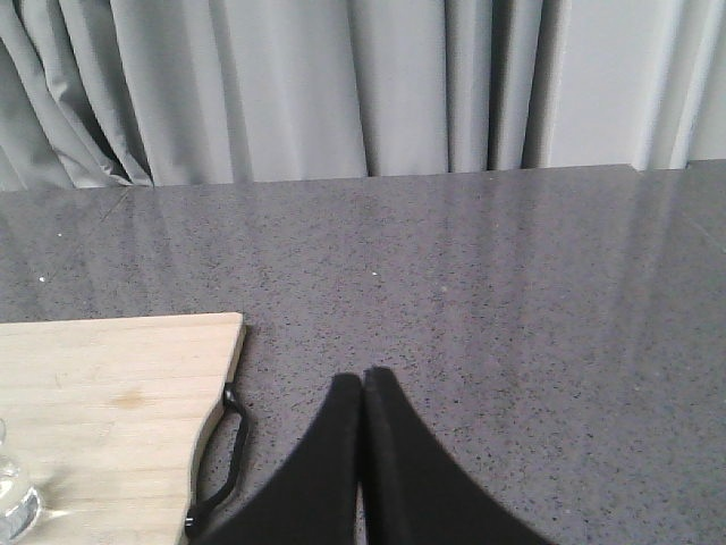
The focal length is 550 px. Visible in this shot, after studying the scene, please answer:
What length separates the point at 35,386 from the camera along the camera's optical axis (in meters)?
0.410

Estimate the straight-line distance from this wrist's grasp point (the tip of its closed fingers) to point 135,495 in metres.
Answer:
0.269

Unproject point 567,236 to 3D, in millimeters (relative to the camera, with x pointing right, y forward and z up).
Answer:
(214, 594, 25)

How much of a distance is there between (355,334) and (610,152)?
479mm

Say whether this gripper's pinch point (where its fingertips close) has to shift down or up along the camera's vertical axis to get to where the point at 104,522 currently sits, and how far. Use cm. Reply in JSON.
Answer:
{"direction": "down", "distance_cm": 11.4}

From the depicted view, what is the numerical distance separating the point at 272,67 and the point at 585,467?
22.35 inches

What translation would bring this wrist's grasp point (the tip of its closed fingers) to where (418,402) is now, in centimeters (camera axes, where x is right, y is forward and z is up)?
(3.6, 28.4, -7.0)

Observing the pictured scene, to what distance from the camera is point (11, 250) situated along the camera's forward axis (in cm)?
62.5

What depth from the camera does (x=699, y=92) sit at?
682 millimetres

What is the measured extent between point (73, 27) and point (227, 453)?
0.541 metres

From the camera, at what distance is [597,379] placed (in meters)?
0.411

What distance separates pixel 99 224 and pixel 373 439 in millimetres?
671

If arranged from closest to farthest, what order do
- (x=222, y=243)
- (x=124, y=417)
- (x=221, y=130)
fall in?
(x=124, y=417)
(x=222, y=243)
(x=221, y=130)

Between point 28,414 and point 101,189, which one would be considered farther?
point 101,189

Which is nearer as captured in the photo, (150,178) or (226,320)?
(226,320)

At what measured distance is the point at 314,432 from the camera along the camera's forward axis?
0.088 m

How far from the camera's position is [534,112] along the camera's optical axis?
73.0cm

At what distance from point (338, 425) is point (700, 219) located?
64.2 cm

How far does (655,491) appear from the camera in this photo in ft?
1.089

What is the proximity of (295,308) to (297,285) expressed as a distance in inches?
1.44

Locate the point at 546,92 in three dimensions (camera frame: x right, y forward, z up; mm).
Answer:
(227, 710, 213)

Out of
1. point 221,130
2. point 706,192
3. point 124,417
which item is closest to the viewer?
point 124,417

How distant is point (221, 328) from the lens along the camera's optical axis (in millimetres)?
456

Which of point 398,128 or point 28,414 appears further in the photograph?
point 398,128

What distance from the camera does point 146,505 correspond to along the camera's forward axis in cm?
32.0

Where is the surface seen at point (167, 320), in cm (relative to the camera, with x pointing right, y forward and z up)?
(-16.8, 46.9, -5.0)

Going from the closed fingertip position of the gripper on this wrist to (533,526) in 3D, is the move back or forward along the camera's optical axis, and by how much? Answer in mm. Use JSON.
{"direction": "forward", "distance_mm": 199}
